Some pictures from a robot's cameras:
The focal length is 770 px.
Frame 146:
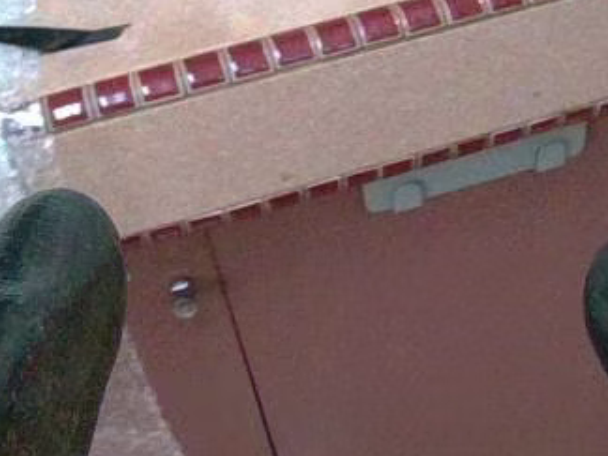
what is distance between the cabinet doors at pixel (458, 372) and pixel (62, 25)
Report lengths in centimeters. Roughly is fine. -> Around 38 centimetres.
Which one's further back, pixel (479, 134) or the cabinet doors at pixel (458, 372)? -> The cabinet doors at pixel (458, 372).
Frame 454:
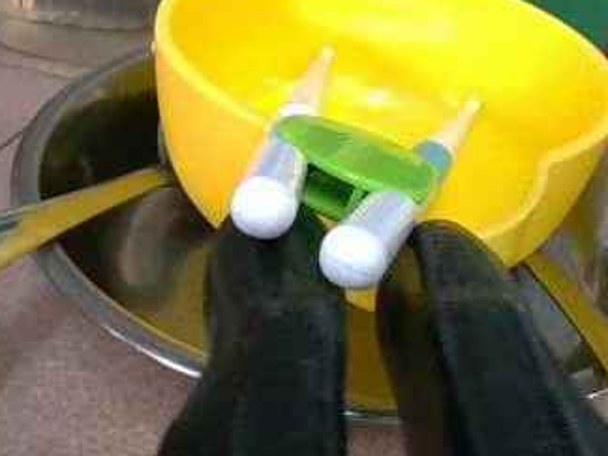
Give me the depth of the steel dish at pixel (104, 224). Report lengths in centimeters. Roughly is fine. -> Around 17 centimetres.
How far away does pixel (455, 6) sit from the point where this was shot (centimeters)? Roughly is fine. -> Around 21 centimetres.
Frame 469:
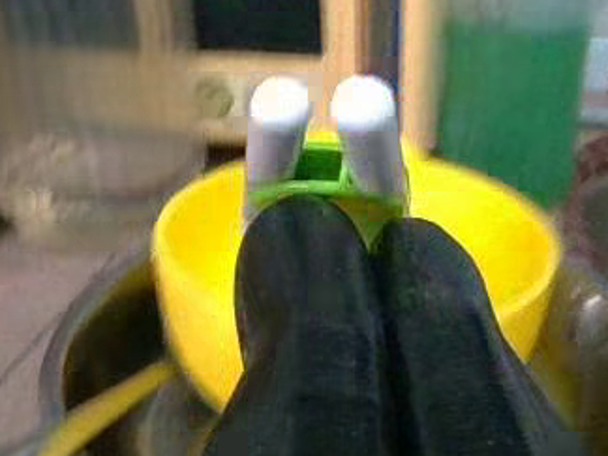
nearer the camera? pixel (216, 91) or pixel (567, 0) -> Pixel (567, 0).
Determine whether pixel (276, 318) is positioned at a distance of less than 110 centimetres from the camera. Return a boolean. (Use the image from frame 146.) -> True
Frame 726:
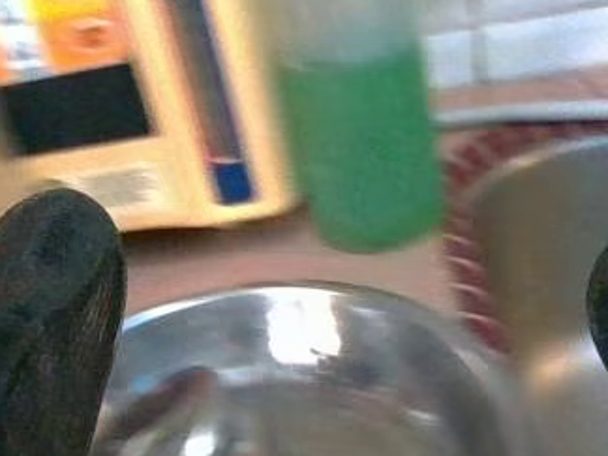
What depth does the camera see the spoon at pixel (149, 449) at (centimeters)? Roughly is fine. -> Around 22 centimetres.
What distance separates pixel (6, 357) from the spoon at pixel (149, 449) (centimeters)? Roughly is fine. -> Around 17 centimetres.
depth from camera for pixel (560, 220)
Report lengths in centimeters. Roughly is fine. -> Around 40 centimetres.
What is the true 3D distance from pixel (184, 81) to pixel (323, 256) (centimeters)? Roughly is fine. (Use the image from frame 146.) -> Around 18 centimetres.
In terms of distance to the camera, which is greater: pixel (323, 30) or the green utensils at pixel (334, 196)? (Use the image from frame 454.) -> Pixel (323, 30).
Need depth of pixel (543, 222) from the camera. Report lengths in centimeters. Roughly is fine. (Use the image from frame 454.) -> Around 16 centimetres.
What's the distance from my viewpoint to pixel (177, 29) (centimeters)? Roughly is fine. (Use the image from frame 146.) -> Around 35 centimetres.
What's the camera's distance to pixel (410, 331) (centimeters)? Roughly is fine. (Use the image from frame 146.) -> Around 53 centimetres.
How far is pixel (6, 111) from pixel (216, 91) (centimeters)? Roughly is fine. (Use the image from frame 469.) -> Around 9 centimetres.
